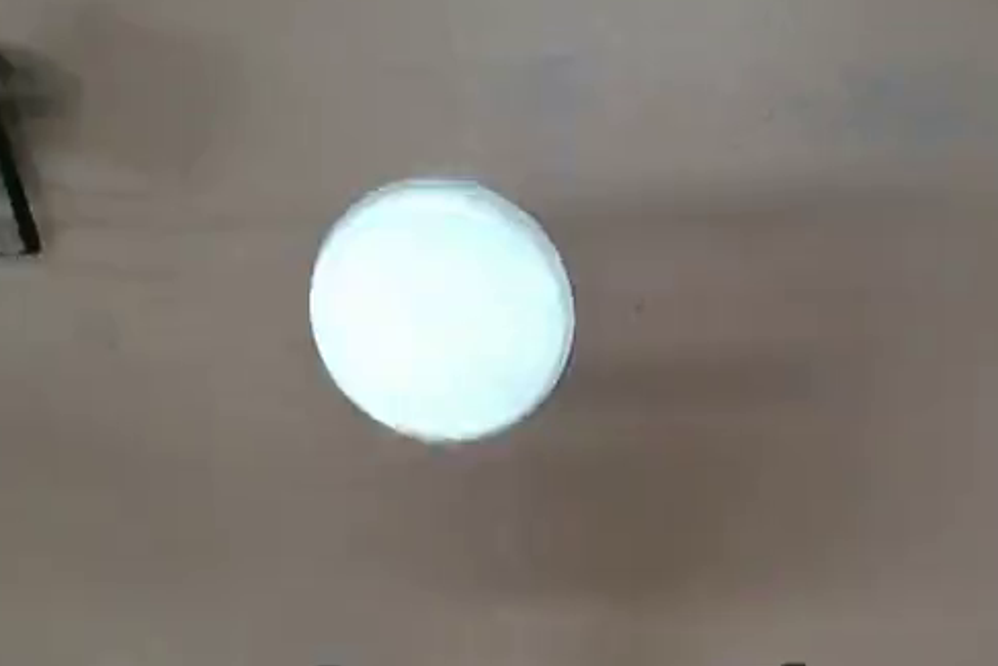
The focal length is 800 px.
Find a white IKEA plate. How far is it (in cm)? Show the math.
Location: (443, 308)
Edges: (310, 310), (574, 310)
Size in the image = 574 − 310 = 264 px
Actual size ≈ 17.8 cm
Distance = focal length × actual size / size in the image = 800 × 17.8 / 264 = 53.9 cm
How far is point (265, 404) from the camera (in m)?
0.59
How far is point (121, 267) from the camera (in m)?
0.55
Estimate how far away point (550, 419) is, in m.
0.58
